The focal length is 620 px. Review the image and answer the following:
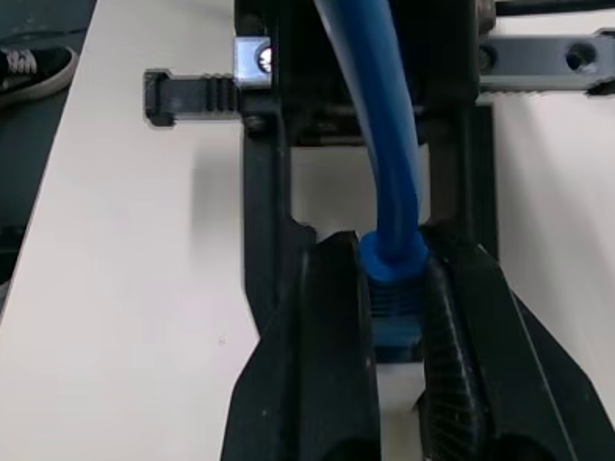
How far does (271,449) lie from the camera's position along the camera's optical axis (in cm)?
6.1

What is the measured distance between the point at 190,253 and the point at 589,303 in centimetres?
10.2

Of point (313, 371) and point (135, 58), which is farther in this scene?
point (135, 58)

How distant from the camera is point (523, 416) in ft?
0.200

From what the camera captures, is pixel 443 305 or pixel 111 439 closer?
pixel 443 305

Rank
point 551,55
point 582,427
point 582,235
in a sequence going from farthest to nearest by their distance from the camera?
1. point 582,235
2. point 551,55
3. point 582,427

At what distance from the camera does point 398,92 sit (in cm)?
6.5

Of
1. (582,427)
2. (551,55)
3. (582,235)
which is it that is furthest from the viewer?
(582,235)

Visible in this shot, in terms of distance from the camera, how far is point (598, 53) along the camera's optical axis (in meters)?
0.116

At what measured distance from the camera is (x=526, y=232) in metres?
0.165

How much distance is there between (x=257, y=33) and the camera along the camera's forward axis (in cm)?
11.2

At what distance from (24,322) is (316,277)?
106 mm

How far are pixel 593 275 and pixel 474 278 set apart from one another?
99mm

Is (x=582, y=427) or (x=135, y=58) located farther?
(x=135, y=58)

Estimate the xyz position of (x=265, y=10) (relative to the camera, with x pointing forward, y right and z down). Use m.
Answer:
(0.110, -0.008, -0.040)

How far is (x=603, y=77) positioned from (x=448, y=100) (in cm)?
3.4

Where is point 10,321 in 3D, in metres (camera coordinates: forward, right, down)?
(0.155, -0.073, 0.022)

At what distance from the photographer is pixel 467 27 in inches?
4.08

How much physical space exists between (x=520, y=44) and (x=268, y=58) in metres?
0.048

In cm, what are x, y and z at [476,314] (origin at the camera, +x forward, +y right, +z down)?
(7.1, 1.9, 1.0)

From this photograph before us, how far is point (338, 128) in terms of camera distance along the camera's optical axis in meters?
0.120

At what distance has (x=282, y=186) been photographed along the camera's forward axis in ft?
0.388
